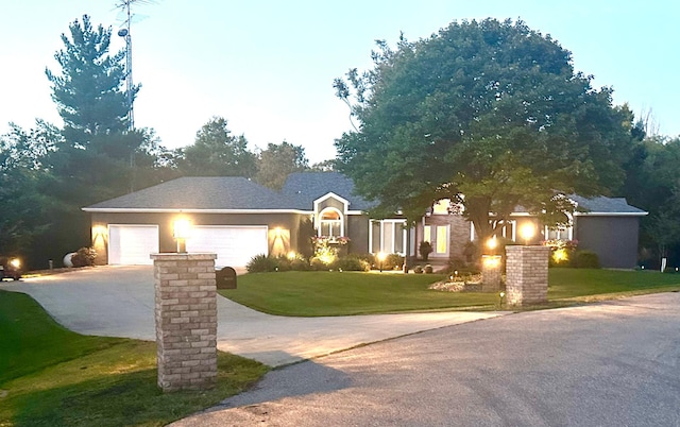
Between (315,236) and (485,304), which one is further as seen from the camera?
(315,236)

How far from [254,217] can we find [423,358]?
21637 millimetres

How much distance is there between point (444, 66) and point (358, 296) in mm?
8204

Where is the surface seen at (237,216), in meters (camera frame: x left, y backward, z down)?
(4.91, -29.20, 0.13)

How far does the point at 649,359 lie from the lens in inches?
307

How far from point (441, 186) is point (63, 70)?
29351 millimetres

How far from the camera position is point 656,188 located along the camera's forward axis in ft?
123

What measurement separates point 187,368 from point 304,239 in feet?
78.5

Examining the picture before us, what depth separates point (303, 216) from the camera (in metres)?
31.2

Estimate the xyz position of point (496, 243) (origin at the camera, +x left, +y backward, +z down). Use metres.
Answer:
(-6.02, -23.42, 1.16)

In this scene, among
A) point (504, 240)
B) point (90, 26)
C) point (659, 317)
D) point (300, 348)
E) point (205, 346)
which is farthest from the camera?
point (90, 26)

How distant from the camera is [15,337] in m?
13.1

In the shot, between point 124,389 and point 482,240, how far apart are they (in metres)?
17.5

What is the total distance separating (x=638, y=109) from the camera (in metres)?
56.9

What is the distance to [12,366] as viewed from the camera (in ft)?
34.7

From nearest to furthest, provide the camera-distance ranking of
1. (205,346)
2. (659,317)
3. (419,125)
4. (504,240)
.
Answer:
(205,346) → (659,317) → (419,125) → (504,240)

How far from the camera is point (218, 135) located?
202 feet

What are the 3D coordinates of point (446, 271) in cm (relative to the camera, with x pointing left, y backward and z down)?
(-476, -2719, 258)

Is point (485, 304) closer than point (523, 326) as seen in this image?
No

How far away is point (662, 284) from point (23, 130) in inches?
1449

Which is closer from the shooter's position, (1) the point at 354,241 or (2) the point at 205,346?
(2) the point at 205,346

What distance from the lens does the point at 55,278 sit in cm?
2302

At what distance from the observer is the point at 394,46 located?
4600 cm
